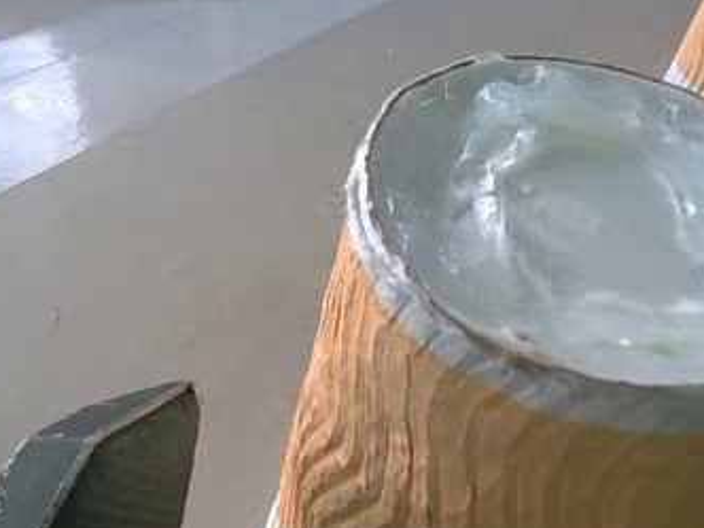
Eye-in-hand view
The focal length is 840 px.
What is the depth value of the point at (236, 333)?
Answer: 165 mm.
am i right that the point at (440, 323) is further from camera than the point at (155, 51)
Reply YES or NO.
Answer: NO.
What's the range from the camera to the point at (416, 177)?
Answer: 87 mm.
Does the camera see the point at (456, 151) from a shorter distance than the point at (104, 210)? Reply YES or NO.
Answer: YES.
